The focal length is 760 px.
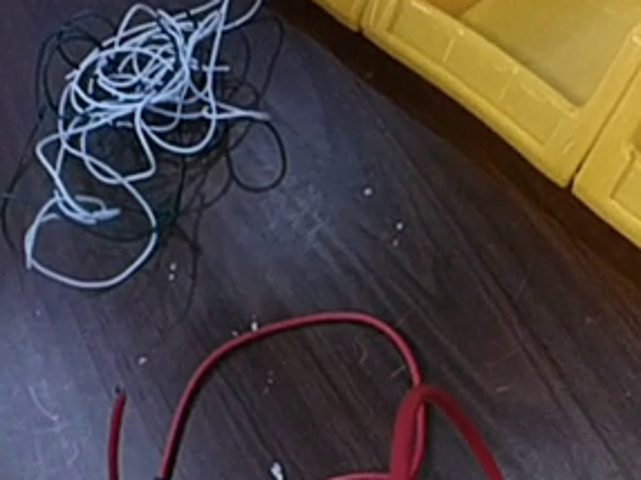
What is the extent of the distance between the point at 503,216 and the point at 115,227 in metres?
0.17

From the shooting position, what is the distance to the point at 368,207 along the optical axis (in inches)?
12.74

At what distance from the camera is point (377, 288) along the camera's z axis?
30.5cm

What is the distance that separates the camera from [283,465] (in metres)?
0.28

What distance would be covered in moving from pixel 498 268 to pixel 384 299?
48 millimetres

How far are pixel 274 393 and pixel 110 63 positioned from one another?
17.9cm

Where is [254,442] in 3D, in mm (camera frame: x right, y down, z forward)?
(-26, 78, 285)

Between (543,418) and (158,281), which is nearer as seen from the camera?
(543,418)

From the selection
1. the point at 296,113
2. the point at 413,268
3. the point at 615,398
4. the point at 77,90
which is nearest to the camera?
the point at 615,398

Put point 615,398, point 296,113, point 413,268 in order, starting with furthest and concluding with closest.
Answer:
point 296,113 > point 413,268 > point 615,398

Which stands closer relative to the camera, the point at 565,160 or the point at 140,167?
the point at 565,160

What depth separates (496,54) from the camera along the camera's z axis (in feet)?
0.96

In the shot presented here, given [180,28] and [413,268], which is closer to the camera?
[413,268]

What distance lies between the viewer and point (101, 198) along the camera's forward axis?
1.159 feet

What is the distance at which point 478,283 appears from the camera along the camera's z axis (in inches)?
11.72

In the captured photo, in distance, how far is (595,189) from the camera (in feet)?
0.88

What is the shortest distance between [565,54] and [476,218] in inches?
3.83

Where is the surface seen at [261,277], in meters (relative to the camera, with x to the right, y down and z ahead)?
(-0.025, 0.015, 0.318)

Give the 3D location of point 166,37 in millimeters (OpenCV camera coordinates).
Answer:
(-72, -95, 343)

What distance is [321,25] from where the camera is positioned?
379 mm

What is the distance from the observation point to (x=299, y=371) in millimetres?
295

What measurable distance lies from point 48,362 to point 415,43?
0.21 metres

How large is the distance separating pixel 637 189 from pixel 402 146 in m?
0.11
